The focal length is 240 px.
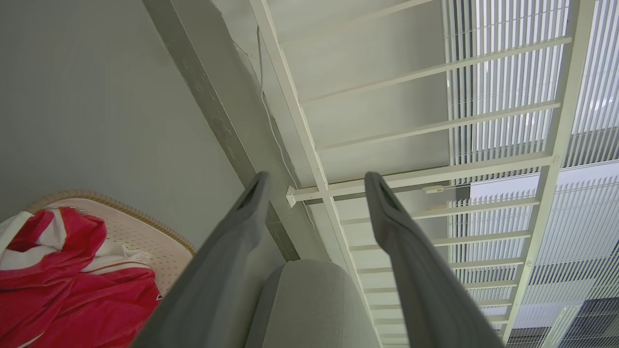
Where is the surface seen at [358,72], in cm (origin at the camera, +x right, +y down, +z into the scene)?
(20.0, -37.4, 94.0)

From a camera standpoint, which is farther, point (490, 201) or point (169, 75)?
point (490, 201)

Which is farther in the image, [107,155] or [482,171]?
[482,171]

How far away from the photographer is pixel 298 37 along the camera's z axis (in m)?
0.882

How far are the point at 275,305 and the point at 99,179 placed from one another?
0.552 meters

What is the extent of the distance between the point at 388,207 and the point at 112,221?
413mm

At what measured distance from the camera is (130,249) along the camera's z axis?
0.409 m

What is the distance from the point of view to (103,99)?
0.444 metres

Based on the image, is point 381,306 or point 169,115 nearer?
point 169,115

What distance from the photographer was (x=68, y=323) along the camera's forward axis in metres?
0.287

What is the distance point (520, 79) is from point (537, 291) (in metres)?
1.273

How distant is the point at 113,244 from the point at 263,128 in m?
0.622

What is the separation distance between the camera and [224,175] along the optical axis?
29.71 inches

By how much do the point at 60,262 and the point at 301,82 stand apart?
0.903 m

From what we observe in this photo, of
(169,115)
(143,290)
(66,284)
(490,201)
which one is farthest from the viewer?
(490,201)

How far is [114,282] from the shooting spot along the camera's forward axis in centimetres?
36.6

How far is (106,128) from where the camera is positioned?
441 millimetres

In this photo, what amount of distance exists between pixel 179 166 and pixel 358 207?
91.8 centimetres

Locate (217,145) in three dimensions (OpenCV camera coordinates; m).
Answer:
(-0.288, -0.066, 0.748)

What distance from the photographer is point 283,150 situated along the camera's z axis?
3.593 ft

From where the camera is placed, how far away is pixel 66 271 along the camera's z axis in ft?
0.939

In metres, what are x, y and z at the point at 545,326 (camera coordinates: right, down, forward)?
(1.537, 1.042, 1.406)

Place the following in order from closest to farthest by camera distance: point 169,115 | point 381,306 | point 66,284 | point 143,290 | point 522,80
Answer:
point 66,284 → point 143,290 → point 169,115 → point 522,80 → point 381,306
